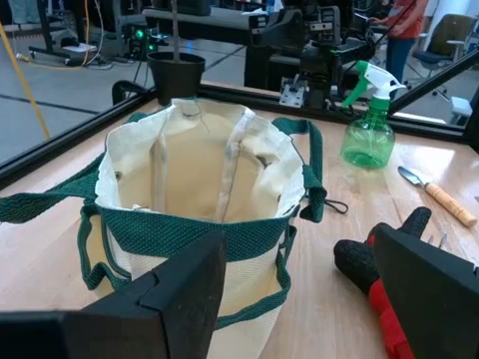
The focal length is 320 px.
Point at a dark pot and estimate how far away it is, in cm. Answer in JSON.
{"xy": [176, 76], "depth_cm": 66.0}
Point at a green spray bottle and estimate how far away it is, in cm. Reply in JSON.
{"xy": [368, 140], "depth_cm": 54.9}
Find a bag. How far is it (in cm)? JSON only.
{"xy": [200, 171], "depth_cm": 31.7}
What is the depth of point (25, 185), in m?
0.393
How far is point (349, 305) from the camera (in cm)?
29.7
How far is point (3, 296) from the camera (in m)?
0.261
